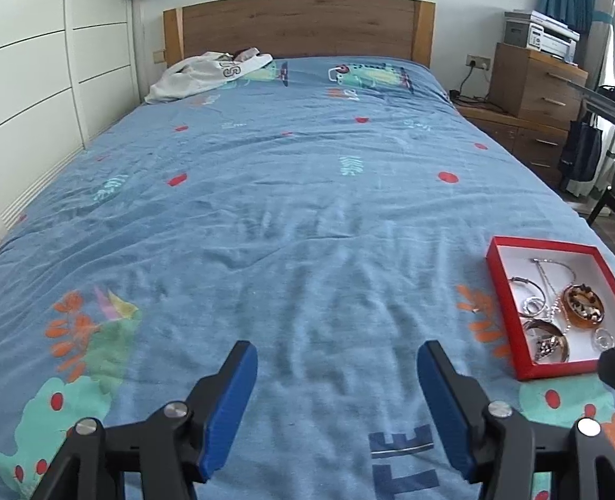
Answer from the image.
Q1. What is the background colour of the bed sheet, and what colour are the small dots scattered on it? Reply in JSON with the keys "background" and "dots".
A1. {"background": "blue", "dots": "red"}

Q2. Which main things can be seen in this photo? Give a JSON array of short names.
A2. ["bed", "wooden headboard", "patterned blue sheet", "white cloth item", "red-edged box", "jewelry", "wooden drawers", "printer", "white cabinet", "curtain", "two gripper fingers"]

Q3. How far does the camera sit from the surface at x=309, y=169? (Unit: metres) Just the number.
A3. 0.62

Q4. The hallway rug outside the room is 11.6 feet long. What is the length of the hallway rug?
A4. 11.6 feet

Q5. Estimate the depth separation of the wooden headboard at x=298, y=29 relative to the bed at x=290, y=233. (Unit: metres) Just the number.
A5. 1.05

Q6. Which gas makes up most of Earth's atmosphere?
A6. Nitrogen

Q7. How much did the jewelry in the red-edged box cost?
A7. The photo can't tell us what the jewelry cost.

